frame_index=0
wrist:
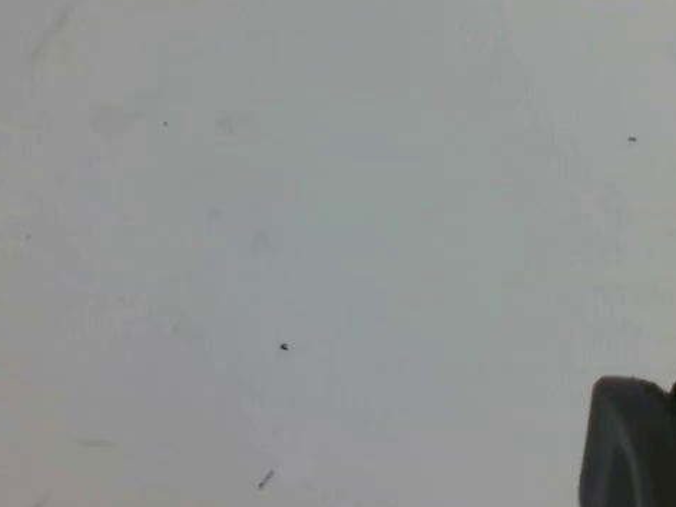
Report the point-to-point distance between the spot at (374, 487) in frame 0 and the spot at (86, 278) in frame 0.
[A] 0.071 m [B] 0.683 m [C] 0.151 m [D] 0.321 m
C
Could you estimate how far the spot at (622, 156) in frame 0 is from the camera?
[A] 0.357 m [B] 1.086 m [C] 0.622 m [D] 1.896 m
A
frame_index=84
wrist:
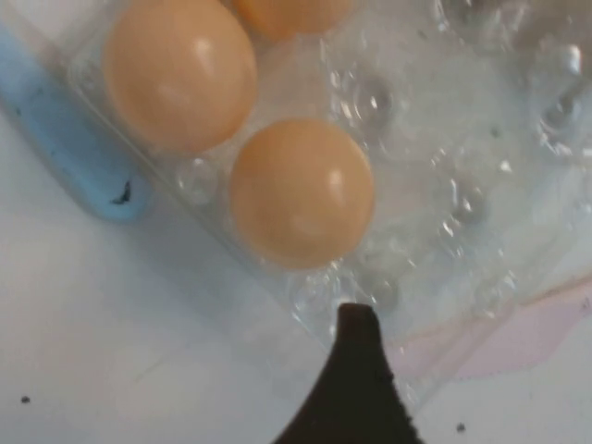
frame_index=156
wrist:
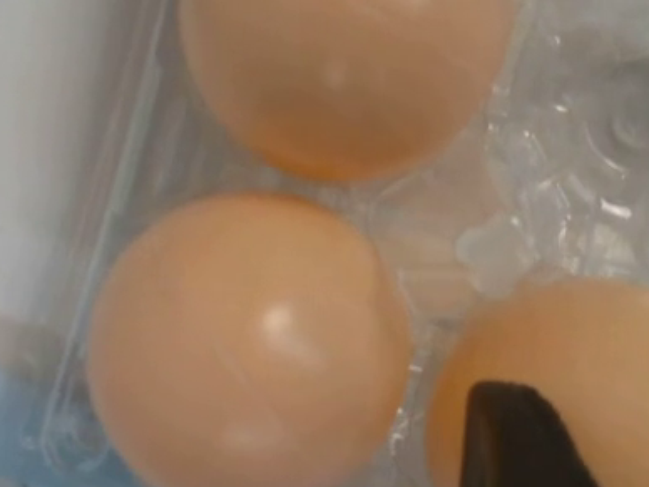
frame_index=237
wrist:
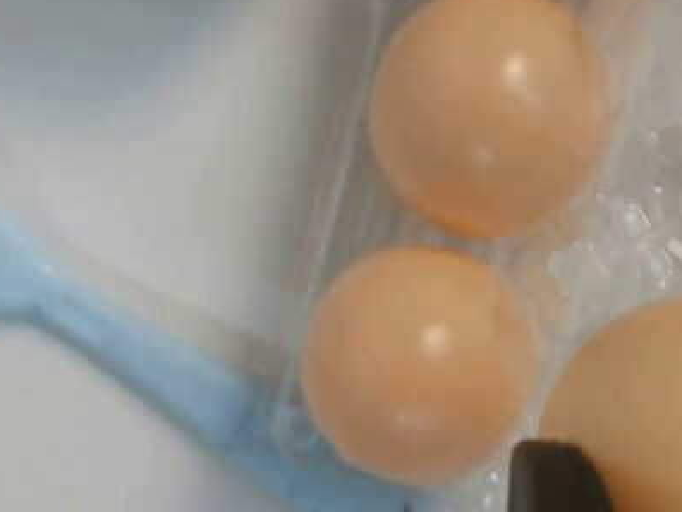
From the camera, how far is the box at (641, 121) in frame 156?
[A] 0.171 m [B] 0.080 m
A
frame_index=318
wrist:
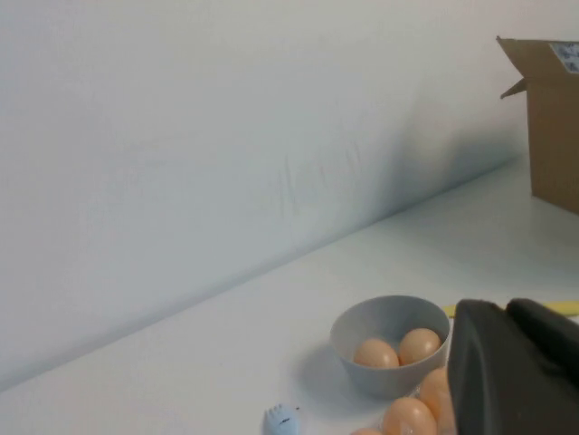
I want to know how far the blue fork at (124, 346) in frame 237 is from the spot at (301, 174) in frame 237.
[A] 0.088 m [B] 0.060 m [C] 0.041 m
B
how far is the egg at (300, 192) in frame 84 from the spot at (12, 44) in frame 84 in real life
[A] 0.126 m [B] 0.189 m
A
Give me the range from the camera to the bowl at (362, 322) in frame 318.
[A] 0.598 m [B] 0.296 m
A
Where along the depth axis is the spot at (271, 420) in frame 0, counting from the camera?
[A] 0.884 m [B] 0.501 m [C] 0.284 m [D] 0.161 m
C
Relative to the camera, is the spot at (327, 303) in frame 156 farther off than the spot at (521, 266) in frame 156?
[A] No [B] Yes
A
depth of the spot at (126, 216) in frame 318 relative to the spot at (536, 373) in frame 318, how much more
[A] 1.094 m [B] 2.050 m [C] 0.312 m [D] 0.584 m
D
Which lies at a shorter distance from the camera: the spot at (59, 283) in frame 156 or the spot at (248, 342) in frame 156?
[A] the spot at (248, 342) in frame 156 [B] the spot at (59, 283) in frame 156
A
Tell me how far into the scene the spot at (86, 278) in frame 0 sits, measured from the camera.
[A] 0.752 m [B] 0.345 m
B
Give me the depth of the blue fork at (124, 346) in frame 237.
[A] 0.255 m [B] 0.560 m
A
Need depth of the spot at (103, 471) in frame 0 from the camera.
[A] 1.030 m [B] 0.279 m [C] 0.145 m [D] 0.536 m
B
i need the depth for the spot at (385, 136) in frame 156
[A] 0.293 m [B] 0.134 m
B
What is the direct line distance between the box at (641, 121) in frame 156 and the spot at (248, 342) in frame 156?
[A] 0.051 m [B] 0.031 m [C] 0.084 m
C
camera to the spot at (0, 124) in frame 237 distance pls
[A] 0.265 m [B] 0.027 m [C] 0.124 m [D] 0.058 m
A
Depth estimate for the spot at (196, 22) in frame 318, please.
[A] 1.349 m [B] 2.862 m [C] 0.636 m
C
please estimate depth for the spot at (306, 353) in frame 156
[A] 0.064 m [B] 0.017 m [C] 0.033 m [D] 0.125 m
D
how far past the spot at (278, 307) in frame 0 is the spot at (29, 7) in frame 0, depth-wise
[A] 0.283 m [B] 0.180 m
B
